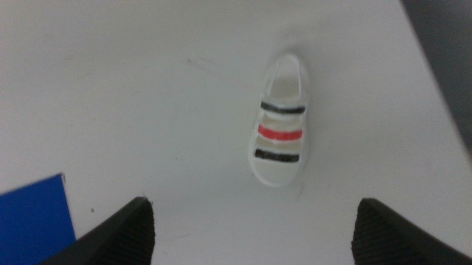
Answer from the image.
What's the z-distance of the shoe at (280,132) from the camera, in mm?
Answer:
295 mm
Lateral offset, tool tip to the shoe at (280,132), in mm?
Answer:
right 34 mm
